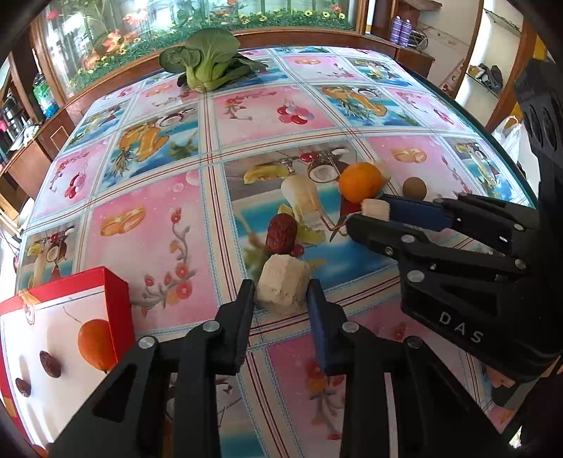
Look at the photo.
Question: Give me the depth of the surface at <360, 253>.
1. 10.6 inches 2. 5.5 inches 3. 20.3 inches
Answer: 2

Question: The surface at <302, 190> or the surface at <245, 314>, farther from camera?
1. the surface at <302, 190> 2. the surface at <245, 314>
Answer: 1

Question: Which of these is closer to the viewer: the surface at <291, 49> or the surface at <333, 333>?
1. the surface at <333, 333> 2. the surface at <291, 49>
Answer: 1

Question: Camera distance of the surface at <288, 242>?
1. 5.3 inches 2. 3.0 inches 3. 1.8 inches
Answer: 1

